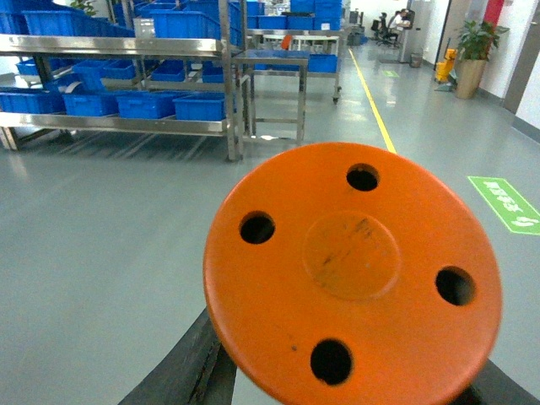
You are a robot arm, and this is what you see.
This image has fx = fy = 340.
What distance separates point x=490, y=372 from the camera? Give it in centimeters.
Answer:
8.0 centimetres.
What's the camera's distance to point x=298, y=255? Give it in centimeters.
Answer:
8.1 centimetres.
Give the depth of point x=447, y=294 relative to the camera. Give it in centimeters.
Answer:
8.4 centimetres.
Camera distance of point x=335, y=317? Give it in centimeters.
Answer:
7.5 centimetres.
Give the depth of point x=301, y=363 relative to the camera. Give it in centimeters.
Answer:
6.9 centimetres.
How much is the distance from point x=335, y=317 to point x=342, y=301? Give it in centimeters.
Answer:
0.4 centimetres.
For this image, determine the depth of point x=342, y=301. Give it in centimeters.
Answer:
7.6 centimetres.
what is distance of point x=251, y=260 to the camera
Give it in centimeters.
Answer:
8.0 centimetres.
